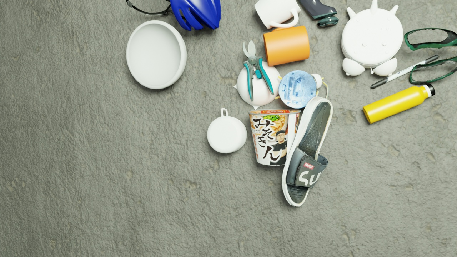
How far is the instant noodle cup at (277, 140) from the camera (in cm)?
78.2
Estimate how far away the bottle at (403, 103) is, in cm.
73.3
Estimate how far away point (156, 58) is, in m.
0.85
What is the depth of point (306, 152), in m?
0.72
